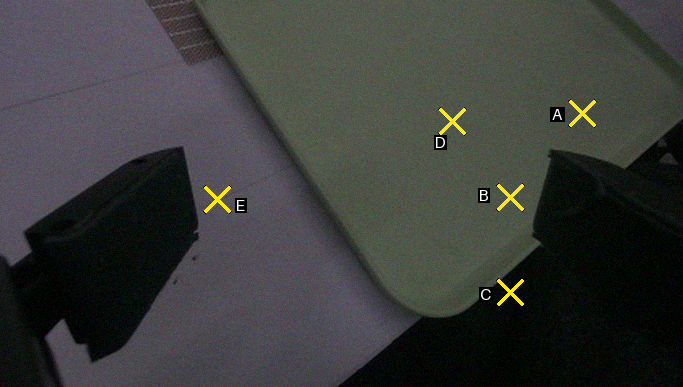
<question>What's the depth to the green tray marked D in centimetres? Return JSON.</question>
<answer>{"estimate_cm": 24}</answer>
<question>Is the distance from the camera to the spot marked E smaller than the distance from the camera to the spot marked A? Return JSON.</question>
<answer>{"estimate": true}</answer>
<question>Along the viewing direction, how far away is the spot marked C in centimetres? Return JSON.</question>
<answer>{"estimate_cm": 24}</answer>
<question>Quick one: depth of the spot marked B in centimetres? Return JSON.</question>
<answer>{"estimate_cm": 22}</answer>
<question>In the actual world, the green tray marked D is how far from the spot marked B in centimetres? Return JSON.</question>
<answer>{"estimate_cm": 6}</answer>
